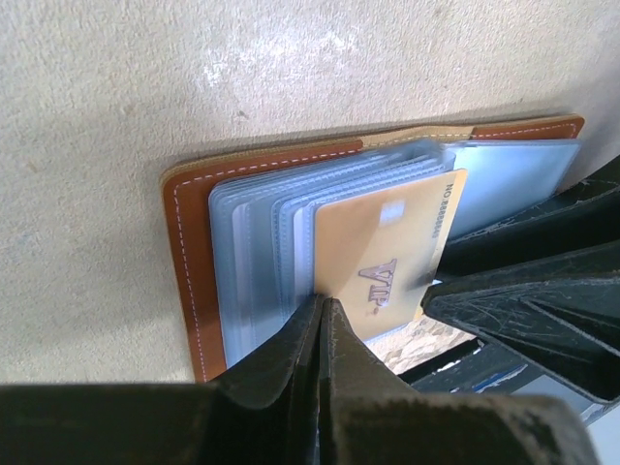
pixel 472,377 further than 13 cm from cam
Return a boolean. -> True
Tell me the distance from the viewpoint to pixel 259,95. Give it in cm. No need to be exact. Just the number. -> 11
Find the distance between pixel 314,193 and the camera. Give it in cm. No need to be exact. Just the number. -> 12
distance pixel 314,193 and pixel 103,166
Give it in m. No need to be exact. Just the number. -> 0.05
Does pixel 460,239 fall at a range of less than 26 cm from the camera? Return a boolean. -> True
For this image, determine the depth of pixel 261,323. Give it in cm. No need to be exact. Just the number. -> 14
